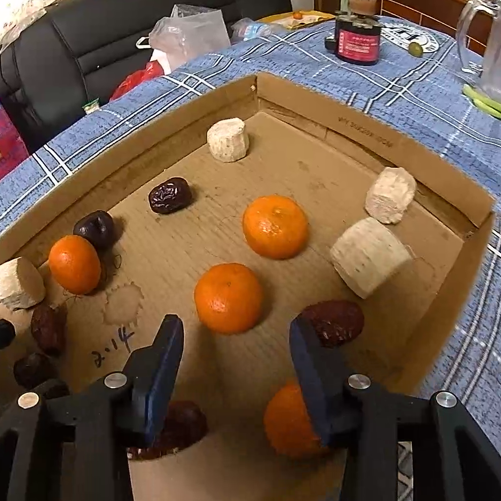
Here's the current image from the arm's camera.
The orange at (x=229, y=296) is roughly 0.030 m across.
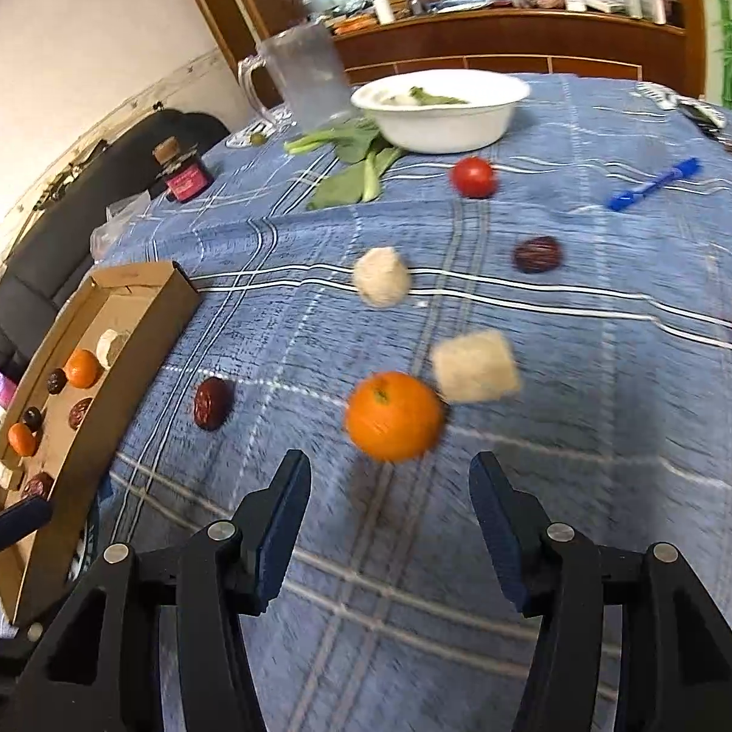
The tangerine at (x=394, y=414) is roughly 0.037 m across.
